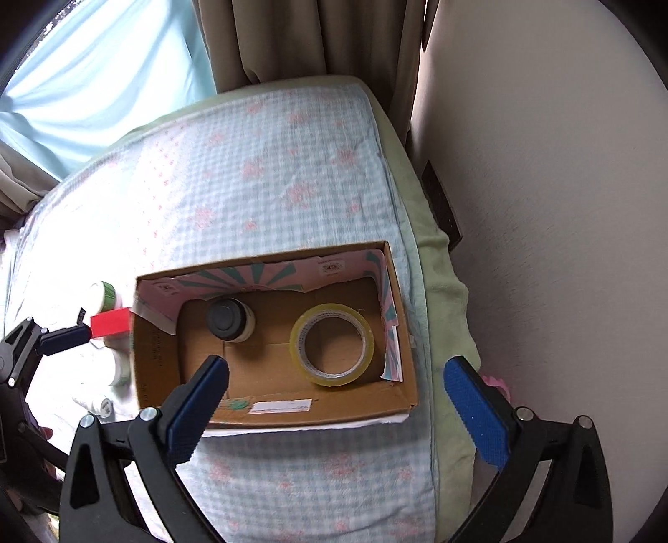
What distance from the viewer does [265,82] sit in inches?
20.27

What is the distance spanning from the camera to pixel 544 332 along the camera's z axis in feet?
0.989

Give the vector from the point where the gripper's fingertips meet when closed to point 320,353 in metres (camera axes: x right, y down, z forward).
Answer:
(-0.018, 0.051, 0.183)

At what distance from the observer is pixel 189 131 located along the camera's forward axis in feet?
1.492

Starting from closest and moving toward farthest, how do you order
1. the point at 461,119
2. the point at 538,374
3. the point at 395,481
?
1. the point at 395,481
2. the point at 538,374
3. the point at 461,119

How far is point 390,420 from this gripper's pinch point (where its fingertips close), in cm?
11.6

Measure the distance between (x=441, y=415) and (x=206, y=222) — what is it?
453mm

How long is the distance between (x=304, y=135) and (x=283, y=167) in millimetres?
91

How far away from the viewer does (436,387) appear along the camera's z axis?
29.4 cm

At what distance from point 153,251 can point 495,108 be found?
26.15 inches

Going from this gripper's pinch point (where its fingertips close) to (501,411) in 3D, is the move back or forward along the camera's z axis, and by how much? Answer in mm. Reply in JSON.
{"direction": "back", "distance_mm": 65}

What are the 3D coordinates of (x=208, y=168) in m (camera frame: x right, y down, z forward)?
(-0.243, -0.222, 0.415)

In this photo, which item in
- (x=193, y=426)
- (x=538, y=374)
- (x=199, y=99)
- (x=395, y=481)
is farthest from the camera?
(x=199, y=99)

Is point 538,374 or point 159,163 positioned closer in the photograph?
point 538,374

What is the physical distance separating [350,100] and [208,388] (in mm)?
591

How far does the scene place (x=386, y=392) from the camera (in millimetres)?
249

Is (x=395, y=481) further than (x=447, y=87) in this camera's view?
No

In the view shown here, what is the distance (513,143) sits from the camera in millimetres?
304

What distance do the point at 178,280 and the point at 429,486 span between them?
0.422m

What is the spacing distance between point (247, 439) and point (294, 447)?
0.209 feet

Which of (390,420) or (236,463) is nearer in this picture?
(390,420)

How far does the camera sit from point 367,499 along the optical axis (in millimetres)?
244

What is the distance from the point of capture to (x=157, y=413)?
6.2 centimetres

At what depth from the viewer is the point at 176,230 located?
376mm

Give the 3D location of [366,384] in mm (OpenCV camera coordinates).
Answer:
(39, 122, 292)

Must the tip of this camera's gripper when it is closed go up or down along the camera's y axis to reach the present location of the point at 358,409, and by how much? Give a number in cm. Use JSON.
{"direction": "down", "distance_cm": 7.9}

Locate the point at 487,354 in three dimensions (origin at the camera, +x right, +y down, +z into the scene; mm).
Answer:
(335, 156, 475)
